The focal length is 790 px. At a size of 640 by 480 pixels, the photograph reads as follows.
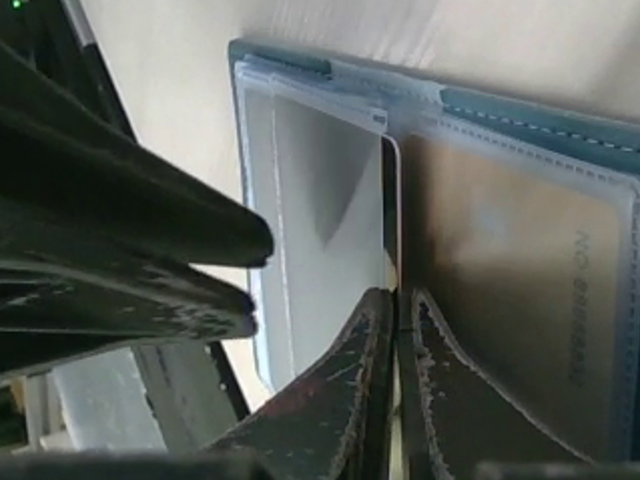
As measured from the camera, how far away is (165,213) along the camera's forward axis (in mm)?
163

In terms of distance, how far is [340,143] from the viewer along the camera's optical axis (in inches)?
6.72

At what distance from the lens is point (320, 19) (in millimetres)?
172

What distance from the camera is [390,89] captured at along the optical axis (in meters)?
0.15

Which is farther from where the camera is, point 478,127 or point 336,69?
point 336,69

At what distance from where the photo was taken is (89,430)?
68.4cm

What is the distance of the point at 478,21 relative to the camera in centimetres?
12.4

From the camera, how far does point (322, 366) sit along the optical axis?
0.345ft

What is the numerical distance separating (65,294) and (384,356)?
0.07 metres

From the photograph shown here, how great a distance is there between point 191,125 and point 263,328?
80 mm

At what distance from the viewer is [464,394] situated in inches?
3.69

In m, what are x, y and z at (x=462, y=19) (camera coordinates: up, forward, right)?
(0.037, 0.128, 0.024)

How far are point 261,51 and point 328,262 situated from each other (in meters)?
0.06

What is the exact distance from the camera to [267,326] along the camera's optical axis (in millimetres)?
231

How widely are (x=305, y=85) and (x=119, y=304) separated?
0.06 m

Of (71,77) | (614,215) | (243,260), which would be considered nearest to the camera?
(614,215)

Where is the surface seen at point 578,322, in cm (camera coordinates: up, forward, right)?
(-1.2, 11.5, 3.9)

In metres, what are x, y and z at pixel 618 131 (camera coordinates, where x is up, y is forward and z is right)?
(0.014, 0.101, 0.040)

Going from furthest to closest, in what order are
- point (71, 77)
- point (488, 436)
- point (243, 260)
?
point (71, 77), point (243, 260), point (488, 436)

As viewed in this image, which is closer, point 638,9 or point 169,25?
point 638,9

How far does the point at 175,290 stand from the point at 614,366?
0.268 feet

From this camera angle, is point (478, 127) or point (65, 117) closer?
point (478, 127)

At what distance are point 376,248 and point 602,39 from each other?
0.08m
